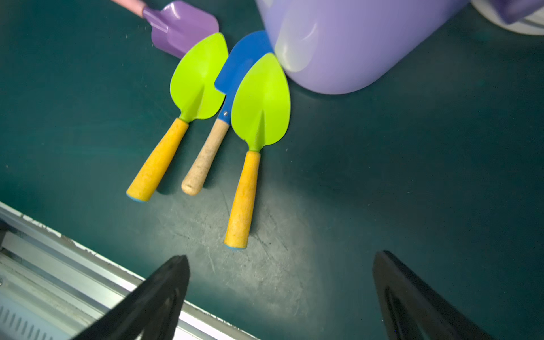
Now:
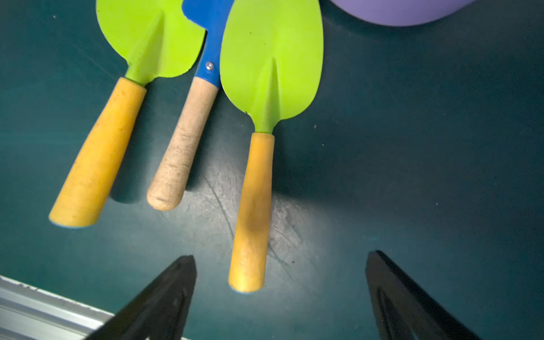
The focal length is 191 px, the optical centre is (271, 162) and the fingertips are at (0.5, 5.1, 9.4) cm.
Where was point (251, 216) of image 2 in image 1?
[241, 200]
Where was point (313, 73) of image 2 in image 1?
[285, 118]
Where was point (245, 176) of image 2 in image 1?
[240, 176]
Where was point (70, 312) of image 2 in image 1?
[113, 274]
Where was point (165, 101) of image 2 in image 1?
[198, 132]
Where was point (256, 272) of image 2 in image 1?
[241, 235]
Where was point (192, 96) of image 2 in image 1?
[214, 129]
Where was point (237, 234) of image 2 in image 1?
[231, 211]
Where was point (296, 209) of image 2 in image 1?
[273, 204]
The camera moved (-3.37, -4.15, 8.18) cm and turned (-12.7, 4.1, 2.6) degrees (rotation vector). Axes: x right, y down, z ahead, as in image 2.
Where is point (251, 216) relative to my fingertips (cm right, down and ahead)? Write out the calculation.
Match in image 1: (241, 200)
Lens distortion: small
Corrected for the turn = (241, 200) rotated by (12.7, -4.1, -2.6) degrees = (228, 159)
Disparity in y = 159 − 216 = -57 px
Pixels from centre = 159 − 162 = -3 px
Depth = (focal length × move down − pixels from centre × move ahead) / disparity = (191 × (-4.15) − (-3) × 8.18) / (-57) = (-792.65 − (-24.54)) / (-57) = -768.11 / (-57) = 13.5 cm
Right of the camera ≈ -1.4 cm
Down from the camera ≈ 3.6 cm
From the fingertips = (right, down, depth) − fingertips = (-1.4, 3.6, 13.5) − (0.5, 5.1, 9.4) = (-1.9, -1.5, 4.1) cm
Between the fingers? no
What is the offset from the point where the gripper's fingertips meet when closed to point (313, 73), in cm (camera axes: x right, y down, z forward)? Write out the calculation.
Match in image 1: (285, 118)
Lens distortion: small
Corrected for the turn = (285, 118) rotated by (12.7, -4.1, -2.6) degrees = (269, 70)
Disparity in x = 269 − 313 = -44 px
Pixels from centre = 269 − 271 = -2 px
Depth = (focal length × move right − pixels from centre × move ahead) / disparity = (191 × (-3.37) − (-2) × 8.18) / (-44) = (-643.67 − (-16.36)) / (-44) = -627.31 / (-44) = 14.3 cm
Right of the camera ≈ 3.1 cm
Down from the camera ≈ -6.3 cm
From the fingertips = (right, down, depth) − fingertips = (3.1, -6.3, 14.3) − (0.5, 5.1, 9.4) = (2.6, -11.4, 4.9) cm
Between the fingers? no
